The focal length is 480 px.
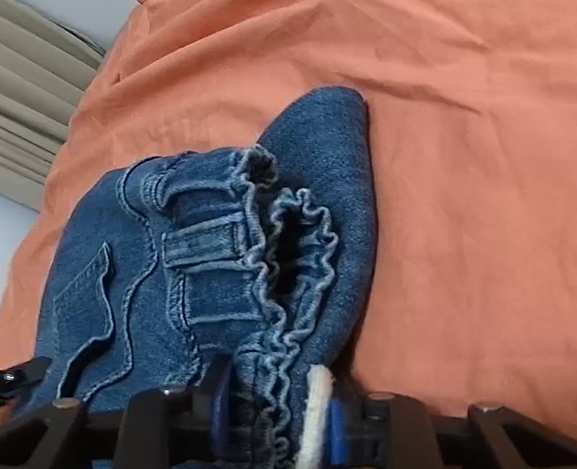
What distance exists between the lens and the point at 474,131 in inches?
5.14

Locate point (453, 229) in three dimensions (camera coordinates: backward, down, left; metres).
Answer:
(-0.125, -0.002, -0.044)

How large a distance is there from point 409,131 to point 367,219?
0.033 metres

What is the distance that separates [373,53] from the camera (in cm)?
18.1

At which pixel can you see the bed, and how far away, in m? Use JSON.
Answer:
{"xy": [548, 76], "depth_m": 0.115}

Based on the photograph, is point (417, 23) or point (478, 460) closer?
point (478, 460)

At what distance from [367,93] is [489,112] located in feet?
0.189

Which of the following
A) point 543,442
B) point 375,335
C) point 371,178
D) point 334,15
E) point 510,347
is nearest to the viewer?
point 543,442

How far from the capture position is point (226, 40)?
0.273m

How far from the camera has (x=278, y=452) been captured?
112mm

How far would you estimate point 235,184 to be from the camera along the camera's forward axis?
0.452 ft

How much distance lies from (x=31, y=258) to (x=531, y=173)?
54.6 centimetres

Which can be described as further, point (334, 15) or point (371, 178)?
point (334, 15)

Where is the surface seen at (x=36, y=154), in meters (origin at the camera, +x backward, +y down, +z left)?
(-1.260, -0.238, 0.725)

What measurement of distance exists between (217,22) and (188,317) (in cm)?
23.5

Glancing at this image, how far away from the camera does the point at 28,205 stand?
4.138 ft

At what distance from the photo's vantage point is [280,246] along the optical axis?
0.447 ft

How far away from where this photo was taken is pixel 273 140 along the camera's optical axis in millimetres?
182

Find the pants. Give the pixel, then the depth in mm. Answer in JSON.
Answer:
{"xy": [189, 273], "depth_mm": 147}
